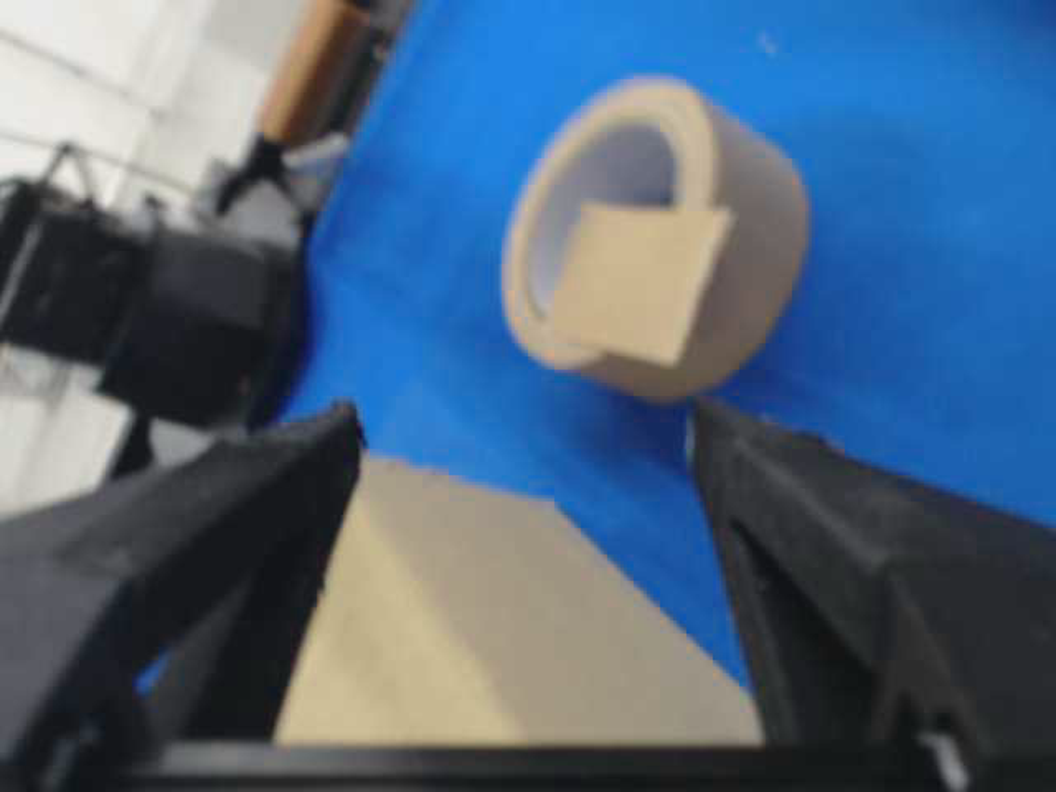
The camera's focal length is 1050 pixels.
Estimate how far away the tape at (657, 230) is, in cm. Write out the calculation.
Real size: about 9.3 cm
Edges: (581, 374), (728, 116)
Size in pixels = sqrt((728 - 581)^2 + (374 - 116)^2) = 297 px
Distance = focal length * real size / size in pixels = 1050 * 9.3 / 297 = 32.9 cm
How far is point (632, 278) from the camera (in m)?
0.32
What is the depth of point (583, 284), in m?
0.34
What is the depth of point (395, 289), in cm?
54.9
